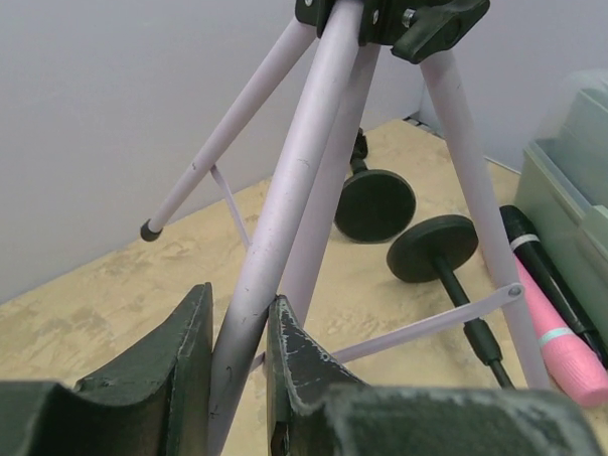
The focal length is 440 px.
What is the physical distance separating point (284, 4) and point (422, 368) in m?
0.500

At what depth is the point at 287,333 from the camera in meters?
0.102

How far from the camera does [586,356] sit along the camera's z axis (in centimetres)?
45.2

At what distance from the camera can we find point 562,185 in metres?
0.541

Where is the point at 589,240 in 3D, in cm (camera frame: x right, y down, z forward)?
(29.7, 1.3, 48.1)

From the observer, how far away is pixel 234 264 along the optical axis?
0.592 m

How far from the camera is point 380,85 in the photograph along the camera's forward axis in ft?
2.676

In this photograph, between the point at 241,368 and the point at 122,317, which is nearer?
the point at 241,368

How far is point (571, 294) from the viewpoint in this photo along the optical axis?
1.725 feet

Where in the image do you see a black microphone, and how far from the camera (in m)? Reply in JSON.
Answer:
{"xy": [536, 257], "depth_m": 0.564}

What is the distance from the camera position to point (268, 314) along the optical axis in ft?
0.399

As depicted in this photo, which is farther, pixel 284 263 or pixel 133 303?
pixel 133 303

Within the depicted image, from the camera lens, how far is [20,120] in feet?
1.481

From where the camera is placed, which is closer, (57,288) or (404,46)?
(404,46)

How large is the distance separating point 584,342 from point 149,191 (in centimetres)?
55.3

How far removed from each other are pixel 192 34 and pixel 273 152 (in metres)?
0.240

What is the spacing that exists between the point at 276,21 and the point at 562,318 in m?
0.517

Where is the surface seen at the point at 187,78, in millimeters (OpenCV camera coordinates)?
(-154, -198, 559)
